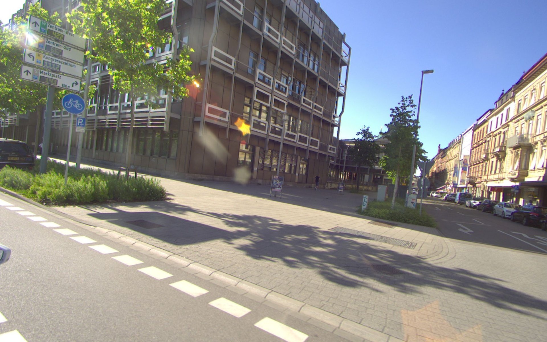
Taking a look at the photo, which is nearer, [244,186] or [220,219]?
[220,219]

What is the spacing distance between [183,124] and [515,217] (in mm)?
26273

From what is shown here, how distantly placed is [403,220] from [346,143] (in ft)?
156

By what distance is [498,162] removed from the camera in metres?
42.0

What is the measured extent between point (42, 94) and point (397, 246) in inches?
737

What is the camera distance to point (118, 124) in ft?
79.8

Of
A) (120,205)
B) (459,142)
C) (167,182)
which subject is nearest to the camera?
(120,205)

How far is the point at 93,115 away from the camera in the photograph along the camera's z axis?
27.9 metres

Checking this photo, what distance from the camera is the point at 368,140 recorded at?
37.9 metres

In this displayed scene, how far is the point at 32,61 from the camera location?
1022 cm

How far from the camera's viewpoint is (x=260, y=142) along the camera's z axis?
27.2 metres

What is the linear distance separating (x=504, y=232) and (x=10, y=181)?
2091 cm

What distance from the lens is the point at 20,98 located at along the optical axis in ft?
50.7

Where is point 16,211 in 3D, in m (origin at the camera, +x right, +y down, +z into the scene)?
(-6.14, 0.76, 6.67)

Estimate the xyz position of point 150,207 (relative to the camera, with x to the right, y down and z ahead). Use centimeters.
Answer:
(-406, 91, 920)

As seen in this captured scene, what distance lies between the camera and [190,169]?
21.1 meters

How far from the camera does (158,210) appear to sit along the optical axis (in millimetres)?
8803

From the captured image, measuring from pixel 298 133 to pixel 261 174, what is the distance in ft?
20.7

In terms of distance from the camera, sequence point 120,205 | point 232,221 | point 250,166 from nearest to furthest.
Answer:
point 232,221
point 120,205
point 250,166

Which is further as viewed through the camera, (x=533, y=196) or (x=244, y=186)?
(x=533, y=196)

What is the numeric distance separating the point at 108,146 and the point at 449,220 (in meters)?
30.5

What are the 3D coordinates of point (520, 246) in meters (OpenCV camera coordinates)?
(9.00, 2.39, 10.30)

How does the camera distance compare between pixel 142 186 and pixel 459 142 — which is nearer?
pixel 142 186
